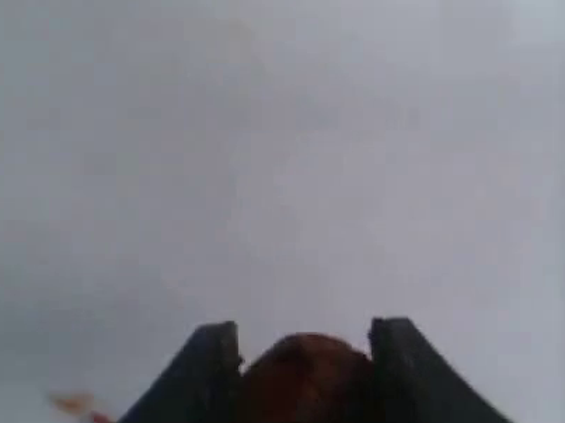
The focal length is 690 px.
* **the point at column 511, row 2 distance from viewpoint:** 158 mm.
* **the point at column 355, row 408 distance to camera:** 114 mm.
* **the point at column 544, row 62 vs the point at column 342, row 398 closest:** The point at column 342, row 398.
